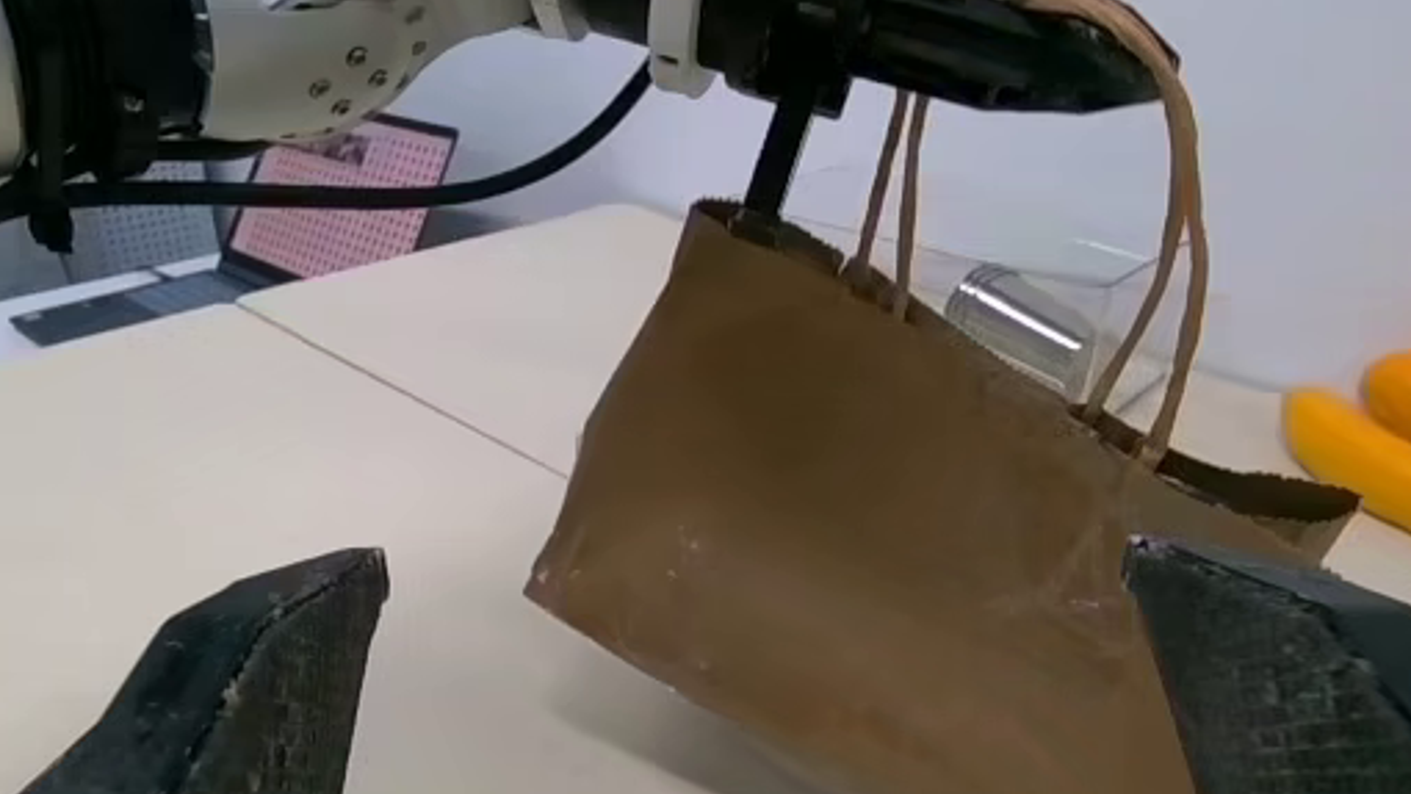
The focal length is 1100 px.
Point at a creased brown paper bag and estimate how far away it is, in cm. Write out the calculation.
Position in the image: (961, 607)
Edge pixels: (825, 783), (1020, 376)
Apparent span = √((1020 - 825)² + (783 - 376)²) = 451 px
Physical span ≈ 12.6 cm
Depth = focal length · physical span / apparent span = 1100 · 12.6 / 451 = 30.7 cm
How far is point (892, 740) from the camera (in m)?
0.306
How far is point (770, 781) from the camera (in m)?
0.355
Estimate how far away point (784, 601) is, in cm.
31.5
